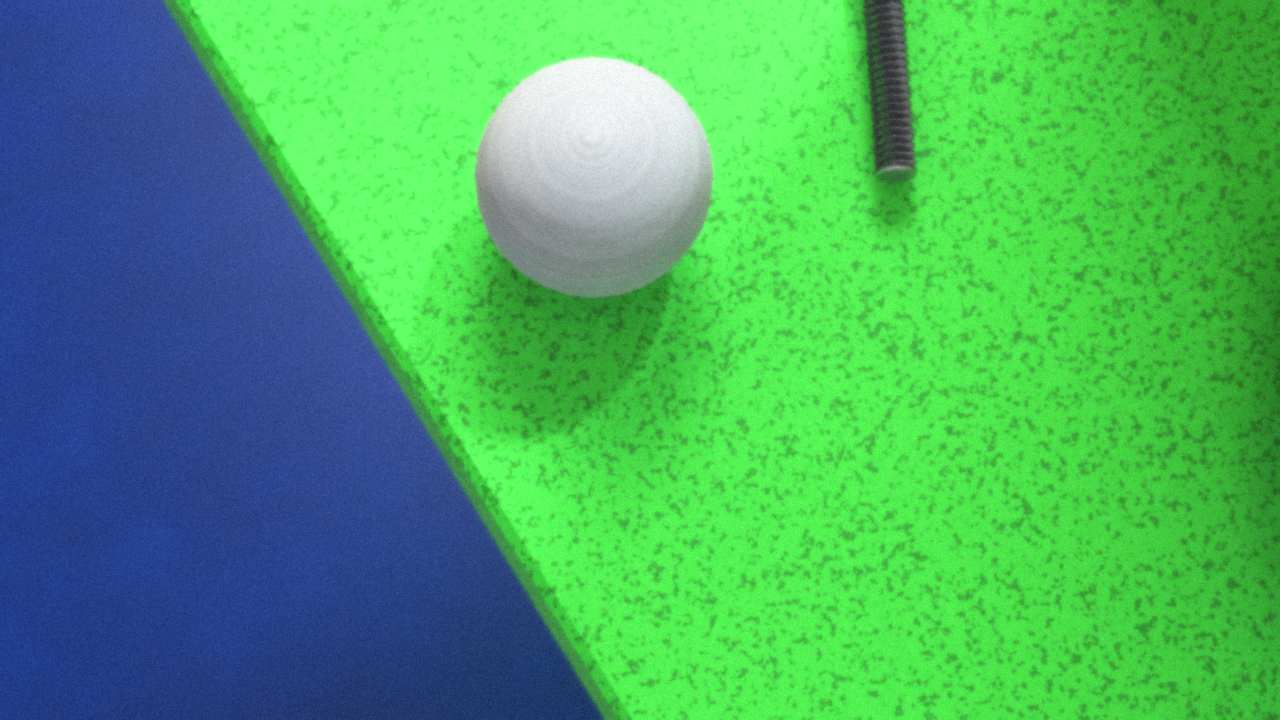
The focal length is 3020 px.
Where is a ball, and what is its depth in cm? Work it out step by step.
Position in the image: (593, 177)
Opposite edges: (509, 93), (677, 260)
Size in the image = √((677 - 509)² + (260 - 93)²) = 237 px
Physical size ≈ 4.2 cm
Distance from the camera = focal length × physical size / size in the image = 3020 × 4.2 / 237 = 53.5 cm
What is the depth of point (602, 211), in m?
0.521
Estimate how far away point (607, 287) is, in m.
0.534
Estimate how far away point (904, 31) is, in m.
0.564
